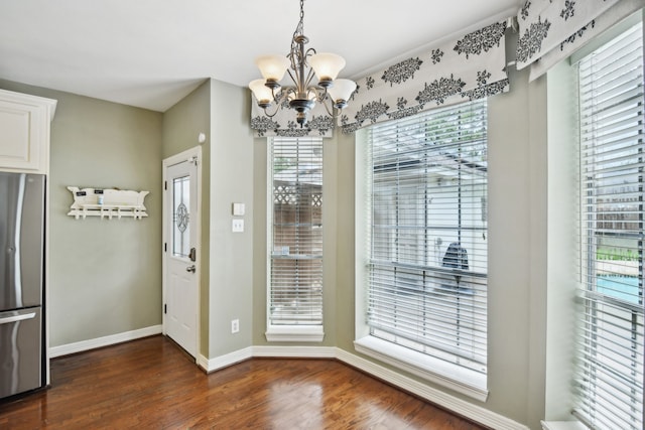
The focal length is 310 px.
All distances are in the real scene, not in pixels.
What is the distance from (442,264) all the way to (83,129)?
12.3ft

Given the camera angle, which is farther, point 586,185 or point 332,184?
point 332,184

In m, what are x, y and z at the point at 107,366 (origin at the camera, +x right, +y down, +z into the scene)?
(-2.01, 1.41, 2.92)

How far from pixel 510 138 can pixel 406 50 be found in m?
1.03

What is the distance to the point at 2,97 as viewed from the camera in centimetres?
233

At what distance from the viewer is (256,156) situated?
308 centimetres

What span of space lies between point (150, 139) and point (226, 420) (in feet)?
10.1

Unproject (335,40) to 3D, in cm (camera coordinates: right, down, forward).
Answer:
(9, -125, 224)

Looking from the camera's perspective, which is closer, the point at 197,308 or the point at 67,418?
the point at 67,418

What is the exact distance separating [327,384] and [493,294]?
1491mm

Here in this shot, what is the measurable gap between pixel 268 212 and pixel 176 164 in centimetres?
123

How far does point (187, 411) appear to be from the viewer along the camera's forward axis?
2.22 meters

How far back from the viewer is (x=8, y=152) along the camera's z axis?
2.37m

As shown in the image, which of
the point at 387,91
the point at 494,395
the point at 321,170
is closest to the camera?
the point at 494,395

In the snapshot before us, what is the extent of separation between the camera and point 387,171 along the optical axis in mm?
2760

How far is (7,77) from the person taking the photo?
110 inches

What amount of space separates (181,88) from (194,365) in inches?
104

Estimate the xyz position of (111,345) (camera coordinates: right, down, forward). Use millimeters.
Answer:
(-2271, 1409, 3365)

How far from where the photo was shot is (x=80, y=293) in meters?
3.23

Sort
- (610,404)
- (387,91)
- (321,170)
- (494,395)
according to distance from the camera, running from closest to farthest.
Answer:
(610,404)
(494,395)
(387,91)
(321,170)

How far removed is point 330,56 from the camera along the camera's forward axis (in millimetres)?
1426

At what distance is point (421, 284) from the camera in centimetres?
253
